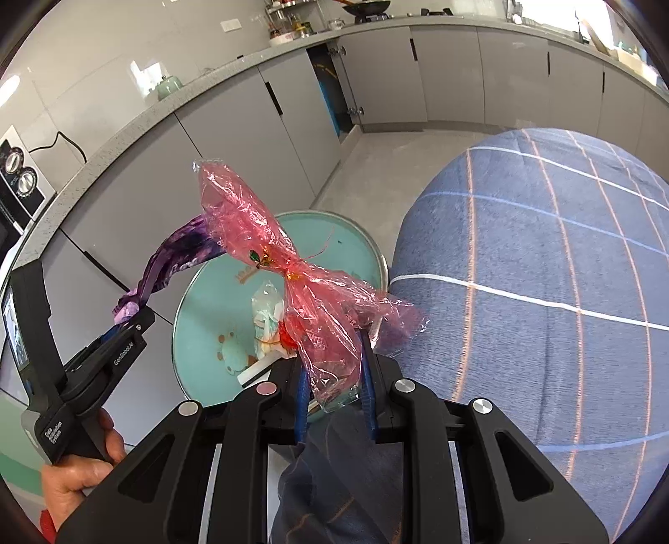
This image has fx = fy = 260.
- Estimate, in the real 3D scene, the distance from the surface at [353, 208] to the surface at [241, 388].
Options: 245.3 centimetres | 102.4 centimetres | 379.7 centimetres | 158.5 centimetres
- 102.4 centimetres
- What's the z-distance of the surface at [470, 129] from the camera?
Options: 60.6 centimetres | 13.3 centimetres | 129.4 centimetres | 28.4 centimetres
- 129.4 centimetres
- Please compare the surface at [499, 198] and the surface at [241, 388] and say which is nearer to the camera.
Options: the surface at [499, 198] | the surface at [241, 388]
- the surface at [499, 198]
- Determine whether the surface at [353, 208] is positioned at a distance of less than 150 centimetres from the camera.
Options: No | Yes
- Yes
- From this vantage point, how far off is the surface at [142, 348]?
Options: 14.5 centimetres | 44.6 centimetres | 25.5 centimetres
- 14.5 centimetres
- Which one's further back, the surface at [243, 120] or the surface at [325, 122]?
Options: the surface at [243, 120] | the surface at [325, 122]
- the surface at [325, 122]
